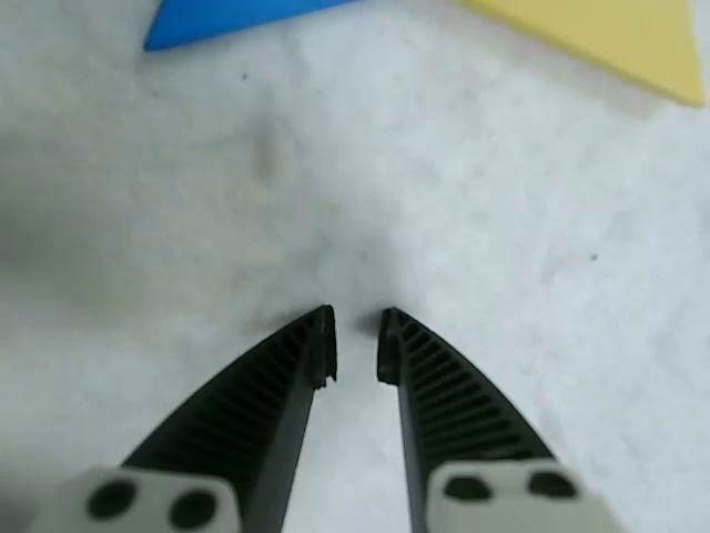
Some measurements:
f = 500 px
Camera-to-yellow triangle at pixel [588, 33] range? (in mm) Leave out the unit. 96
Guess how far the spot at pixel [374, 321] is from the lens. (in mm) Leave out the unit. 123
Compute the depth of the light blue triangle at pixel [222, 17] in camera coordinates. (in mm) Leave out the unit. 95
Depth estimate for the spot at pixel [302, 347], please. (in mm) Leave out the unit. 111
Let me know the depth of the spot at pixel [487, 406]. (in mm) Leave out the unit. 93
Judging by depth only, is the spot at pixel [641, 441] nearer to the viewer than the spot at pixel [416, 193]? No.
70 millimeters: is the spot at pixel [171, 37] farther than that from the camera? Yes.
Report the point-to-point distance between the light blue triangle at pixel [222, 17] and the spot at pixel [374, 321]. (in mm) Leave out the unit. 73
